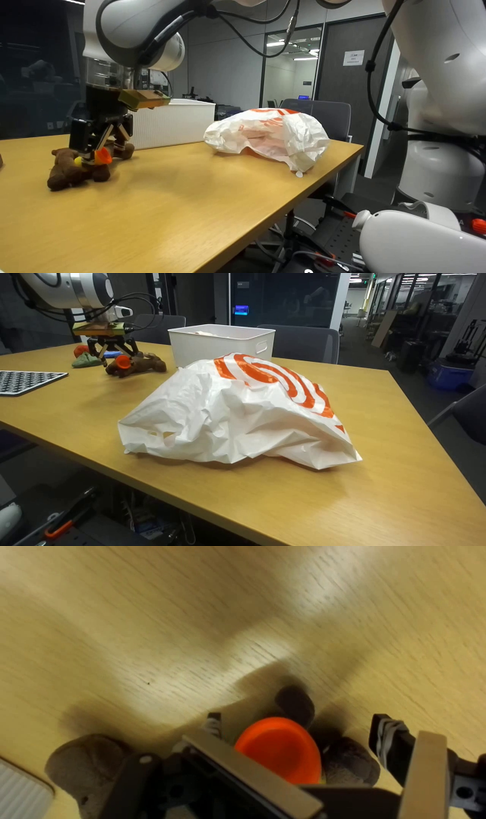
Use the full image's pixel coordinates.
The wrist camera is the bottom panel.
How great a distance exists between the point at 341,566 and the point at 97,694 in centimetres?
18.2

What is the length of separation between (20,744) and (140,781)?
0.195 m

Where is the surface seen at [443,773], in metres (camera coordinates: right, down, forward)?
(0.066, 0.030, 0.093)

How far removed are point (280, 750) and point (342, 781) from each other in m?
0.056

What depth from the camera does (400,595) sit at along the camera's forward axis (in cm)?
16.8

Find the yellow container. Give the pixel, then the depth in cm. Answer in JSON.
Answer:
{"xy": [279, 750], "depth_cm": 16.4}

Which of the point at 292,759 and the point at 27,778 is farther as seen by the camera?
the point at 27,778

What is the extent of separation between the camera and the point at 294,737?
0.539ft

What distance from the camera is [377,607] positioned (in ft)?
0.563

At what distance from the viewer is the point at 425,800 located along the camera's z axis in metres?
0.078

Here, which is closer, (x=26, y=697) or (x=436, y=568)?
(x=436, y=568)

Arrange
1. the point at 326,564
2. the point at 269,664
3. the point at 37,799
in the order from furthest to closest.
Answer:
1. the point at 37,799
2. the point at 269,664
3. the point at 326,564

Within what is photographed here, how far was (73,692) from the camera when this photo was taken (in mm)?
198

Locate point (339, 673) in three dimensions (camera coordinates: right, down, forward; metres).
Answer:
(0.066, -0.007, 0.193)

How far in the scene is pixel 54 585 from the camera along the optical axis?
0.542 feet

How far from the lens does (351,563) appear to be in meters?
0.160

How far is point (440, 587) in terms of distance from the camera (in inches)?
6.53

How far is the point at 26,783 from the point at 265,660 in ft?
0.707
